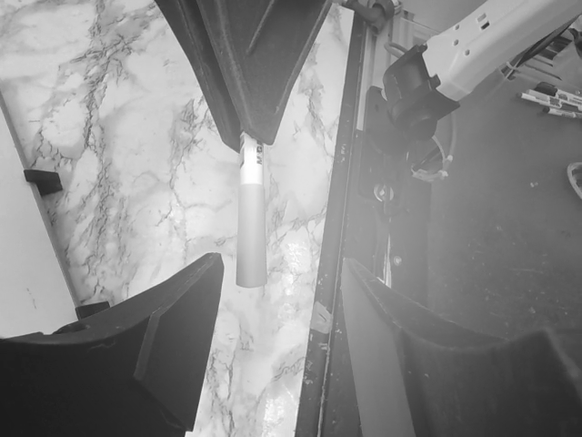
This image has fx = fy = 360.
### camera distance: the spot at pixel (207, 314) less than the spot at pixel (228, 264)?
Yep.

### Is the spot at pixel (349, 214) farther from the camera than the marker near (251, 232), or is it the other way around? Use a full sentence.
Seen from the camera, of the spot at pixel (349, 214) and the marker near (251, 232) the further one is the spot at pixel (349, 214).

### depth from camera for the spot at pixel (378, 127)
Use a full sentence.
Measured from the camera, the spot at pixel (378, 127) is 50.9 cm away.

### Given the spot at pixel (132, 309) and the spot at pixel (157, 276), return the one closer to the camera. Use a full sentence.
The spot at pixel (132, 309) and the spot at pixel (157, 276) differ in depth, and the closer of them is the spot at pixel (132, 309).

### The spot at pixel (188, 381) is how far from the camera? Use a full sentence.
In this image, the depth of the spot at pixel (188, 381) is roughly 10.7 cm.

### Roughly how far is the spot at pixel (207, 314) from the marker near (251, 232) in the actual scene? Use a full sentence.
Measured in 3D, the distance from the spot at pixel (207, 314) to the marker near (251, 232) is 3.5 cm.

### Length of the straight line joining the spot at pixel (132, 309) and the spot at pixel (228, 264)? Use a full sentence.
Measured in 3D, the distance from the spot at pixel (132, 309) to the spot at pixel (228, 264) is 32.9 cm.

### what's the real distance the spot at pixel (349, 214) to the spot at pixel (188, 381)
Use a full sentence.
The segment joining the spot at pixel (349, 214) and the spot at pixel (188, 381) has a length of 39.7 cm.

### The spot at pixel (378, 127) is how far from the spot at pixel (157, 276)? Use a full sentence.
In the real scene, the spot at pixel (157, 276) and the spot at pixel (378, 127) are separated by 35.4 cm, point to point.

